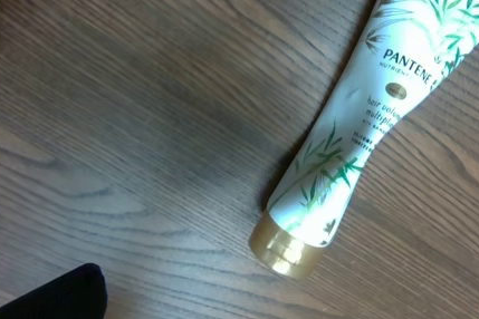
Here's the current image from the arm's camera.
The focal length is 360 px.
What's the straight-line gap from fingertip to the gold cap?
Around 5.1 inches.
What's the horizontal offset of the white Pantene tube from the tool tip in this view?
Right by 3.4 inches.
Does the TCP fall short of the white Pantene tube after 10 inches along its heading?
No.
